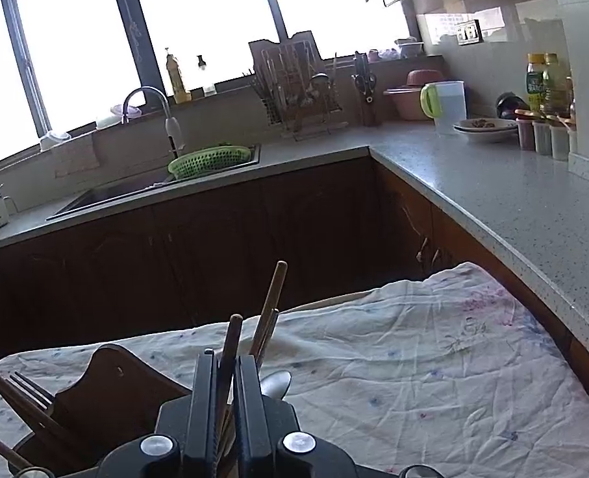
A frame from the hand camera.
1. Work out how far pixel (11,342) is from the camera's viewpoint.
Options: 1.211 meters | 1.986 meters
1.211 meters
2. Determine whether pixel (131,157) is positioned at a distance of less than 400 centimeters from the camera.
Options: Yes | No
Yes
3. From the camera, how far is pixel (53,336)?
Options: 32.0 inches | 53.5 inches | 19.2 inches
53.5 inches
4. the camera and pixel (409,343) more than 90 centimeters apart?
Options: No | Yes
No
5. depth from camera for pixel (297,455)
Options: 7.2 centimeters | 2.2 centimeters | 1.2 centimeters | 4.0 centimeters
7.2 centimeters
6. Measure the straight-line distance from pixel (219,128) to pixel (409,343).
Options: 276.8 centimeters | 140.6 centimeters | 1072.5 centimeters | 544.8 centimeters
140.6 centimeters
